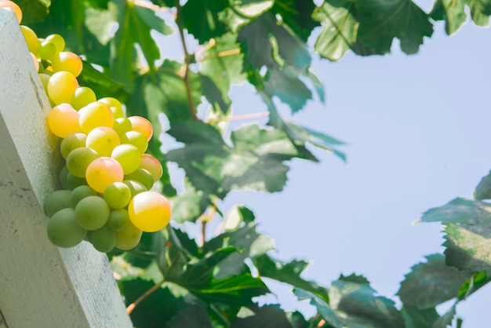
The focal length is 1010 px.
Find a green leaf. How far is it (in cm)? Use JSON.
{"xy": [431, 283], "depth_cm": 72.2}
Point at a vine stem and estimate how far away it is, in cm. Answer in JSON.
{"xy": [240, 117], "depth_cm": 94.9}
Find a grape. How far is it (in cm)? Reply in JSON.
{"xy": [149, 211], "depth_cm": 46.1}
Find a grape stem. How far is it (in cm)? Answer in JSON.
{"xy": [143, 297], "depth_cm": 71.7}
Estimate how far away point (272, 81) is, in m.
0.898
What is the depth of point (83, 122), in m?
0.488
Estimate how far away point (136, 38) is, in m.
0.886
